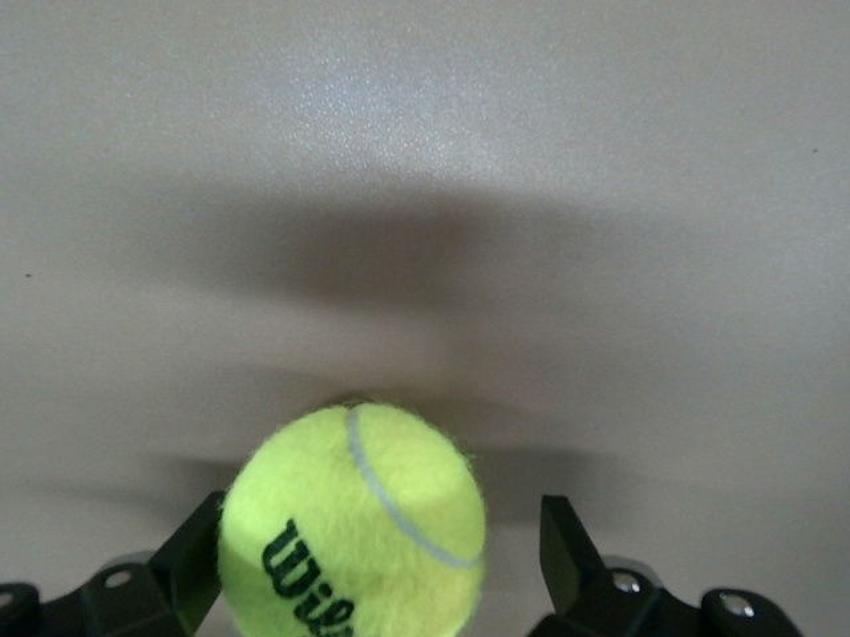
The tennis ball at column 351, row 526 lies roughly 5.1 cm from the fingertips.
